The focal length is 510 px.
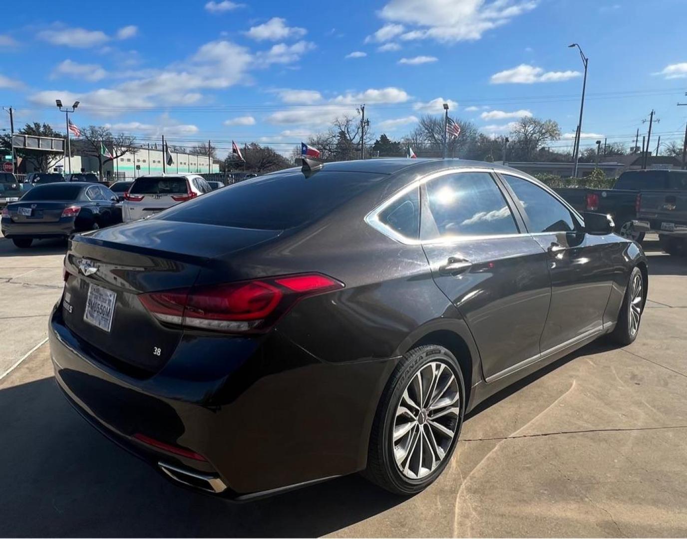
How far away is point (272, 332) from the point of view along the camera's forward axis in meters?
1.97

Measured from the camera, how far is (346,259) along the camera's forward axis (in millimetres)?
2299

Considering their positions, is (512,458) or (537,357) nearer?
(512,458)

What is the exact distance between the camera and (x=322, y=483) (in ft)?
8.20

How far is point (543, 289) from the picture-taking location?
11.1 ft

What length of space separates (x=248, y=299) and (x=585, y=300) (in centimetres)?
297

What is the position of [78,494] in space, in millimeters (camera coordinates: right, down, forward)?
(-1332, 1131, 2582)

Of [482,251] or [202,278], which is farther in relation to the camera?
[482,251]

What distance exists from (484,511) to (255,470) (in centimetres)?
120

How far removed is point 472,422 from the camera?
11.1 ft

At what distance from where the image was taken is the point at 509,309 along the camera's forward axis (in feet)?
10.1

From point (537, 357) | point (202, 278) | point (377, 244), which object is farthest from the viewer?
point (537, 357)

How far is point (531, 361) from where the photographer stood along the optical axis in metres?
3.43

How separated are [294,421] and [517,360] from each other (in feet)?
5.90

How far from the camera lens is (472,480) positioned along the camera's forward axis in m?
2.74

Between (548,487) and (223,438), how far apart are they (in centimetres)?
178

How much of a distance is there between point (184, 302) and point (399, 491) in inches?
55.0

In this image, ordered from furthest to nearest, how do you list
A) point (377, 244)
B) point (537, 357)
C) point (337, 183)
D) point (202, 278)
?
point (537, 357), point (337, 183), point (377, 244), point (202, 278)

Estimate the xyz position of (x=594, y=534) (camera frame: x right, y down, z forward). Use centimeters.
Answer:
(114, 121, 234)

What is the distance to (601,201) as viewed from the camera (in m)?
11.9

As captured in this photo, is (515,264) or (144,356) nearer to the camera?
(144,356)

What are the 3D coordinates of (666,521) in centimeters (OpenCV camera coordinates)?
(153, 119, 243)

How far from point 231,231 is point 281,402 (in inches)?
34.9
